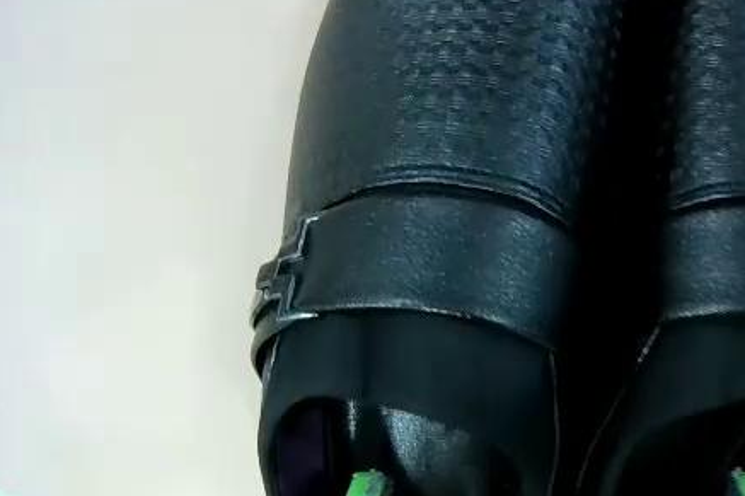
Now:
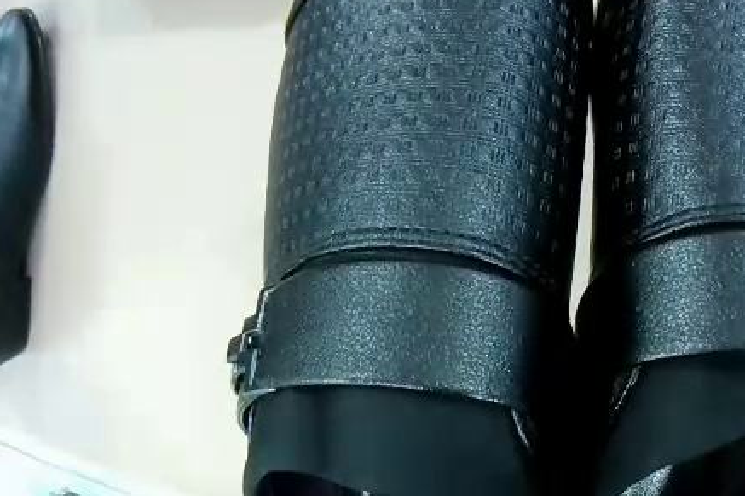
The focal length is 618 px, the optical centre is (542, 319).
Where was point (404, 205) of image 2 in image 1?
moved
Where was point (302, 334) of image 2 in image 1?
moved
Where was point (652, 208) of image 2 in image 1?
moved
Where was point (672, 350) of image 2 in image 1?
moved
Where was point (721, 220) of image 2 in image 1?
moved
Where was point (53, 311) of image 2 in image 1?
out of view
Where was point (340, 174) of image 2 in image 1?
moved
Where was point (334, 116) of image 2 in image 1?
moved
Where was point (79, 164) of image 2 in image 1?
out of view
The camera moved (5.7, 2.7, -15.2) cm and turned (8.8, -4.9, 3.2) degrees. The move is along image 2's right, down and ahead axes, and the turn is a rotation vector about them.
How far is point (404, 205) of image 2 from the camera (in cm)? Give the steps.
Same point in image 1: it moved, so can't triangulate
Estimated depth ≈ 10.4 cm
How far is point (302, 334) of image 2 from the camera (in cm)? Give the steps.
Same point in image 1: it moved, so can't triangulate
Estimated depth ≈ 9.9 cm
